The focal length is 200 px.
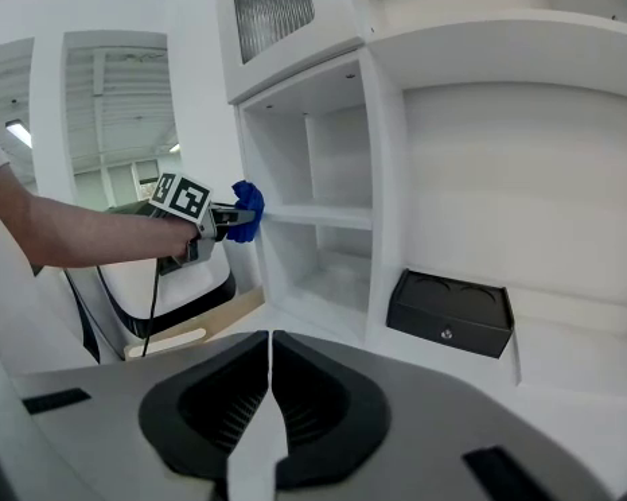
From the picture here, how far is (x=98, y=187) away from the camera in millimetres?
2567

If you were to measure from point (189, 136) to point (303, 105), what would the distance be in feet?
3.311

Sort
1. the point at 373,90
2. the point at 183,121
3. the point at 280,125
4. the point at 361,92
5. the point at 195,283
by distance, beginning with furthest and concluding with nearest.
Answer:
the point at 183,121, the point at 195,283, the point at 280,125, the point at 361,92, the point at 373,90

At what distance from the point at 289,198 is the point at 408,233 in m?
0.299

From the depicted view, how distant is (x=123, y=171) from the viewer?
9.573ft

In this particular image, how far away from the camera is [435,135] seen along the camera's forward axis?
37.6cm

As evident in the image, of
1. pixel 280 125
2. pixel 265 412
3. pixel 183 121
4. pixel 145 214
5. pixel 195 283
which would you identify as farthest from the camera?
pixel 183 121

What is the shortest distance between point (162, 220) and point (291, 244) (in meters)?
0.334

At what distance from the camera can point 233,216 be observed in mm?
358

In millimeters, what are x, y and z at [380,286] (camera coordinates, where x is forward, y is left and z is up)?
(332, -108, -58)

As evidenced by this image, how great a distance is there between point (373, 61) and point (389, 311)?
436mm

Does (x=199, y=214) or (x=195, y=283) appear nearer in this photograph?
(x=199, y=214)

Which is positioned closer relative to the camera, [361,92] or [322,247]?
[361,92]

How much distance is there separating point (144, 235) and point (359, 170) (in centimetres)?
49.7

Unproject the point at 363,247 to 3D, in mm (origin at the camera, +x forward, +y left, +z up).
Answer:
(584, -143, 9)

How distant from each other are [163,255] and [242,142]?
28.0cm

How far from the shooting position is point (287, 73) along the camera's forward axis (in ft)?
0.860

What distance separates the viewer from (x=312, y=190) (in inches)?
23.13

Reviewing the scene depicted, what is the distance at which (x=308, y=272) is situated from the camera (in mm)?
641

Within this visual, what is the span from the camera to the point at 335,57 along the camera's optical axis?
225 mm

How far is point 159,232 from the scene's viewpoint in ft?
0.863

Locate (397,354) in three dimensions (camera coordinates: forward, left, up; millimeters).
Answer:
(369, -165, -198)

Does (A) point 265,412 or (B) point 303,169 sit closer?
(A) point 265,412
